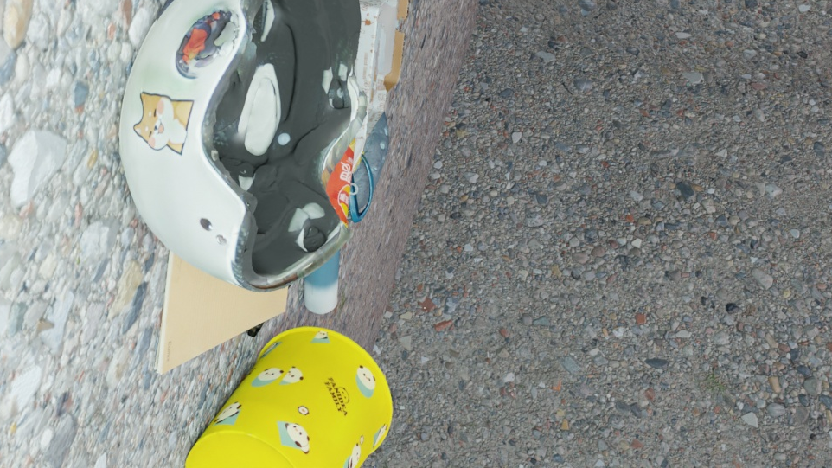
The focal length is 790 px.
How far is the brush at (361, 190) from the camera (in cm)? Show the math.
Edge pixels: (366, 159), (354, 223)
Physical size across the line of sight ≈ 10.9 cm
Size in pixels = √((366 − 354)² + (223 − 159)²) = 65 px
Distance = focal length × physical size / size in pixels = 790 × 10.9 / 65 = 132.5 cm
